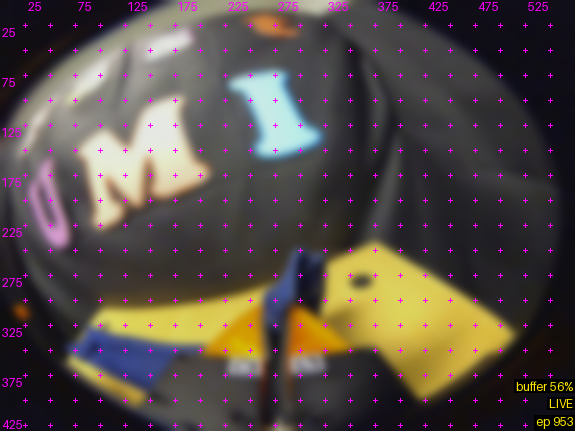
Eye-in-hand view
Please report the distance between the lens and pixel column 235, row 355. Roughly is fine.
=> roughly 7 centimetres
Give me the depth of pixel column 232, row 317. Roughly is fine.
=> roughly 39 centimetres
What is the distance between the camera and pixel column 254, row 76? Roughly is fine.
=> roughly 39 centimetres
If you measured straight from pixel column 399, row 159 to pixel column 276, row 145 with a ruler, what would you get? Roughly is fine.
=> roughly 43 centimetres
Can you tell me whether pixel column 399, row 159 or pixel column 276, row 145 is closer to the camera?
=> pixel column 276, row 145
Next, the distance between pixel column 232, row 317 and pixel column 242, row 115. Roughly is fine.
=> roughly 56 centimetres
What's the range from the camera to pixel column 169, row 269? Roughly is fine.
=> roughly 42 centimetres
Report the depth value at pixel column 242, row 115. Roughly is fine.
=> roughly 40 centimetres
